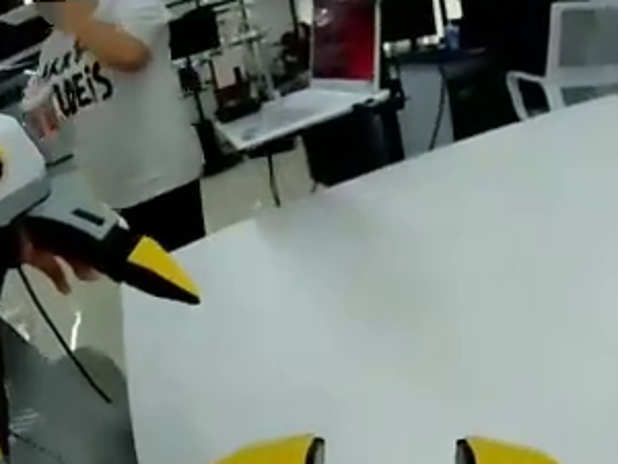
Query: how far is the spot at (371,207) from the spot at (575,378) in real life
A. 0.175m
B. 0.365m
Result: B
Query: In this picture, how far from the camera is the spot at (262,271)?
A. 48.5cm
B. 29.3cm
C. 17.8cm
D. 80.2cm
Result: A
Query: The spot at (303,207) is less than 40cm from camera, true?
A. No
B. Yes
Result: A
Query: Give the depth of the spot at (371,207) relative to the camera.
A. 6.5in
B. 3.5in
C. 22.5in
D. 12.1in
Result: C
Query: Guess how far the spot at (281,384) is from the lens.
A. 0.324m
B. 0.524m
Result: A
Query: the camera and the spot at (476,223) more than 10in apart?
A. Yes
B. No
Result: A
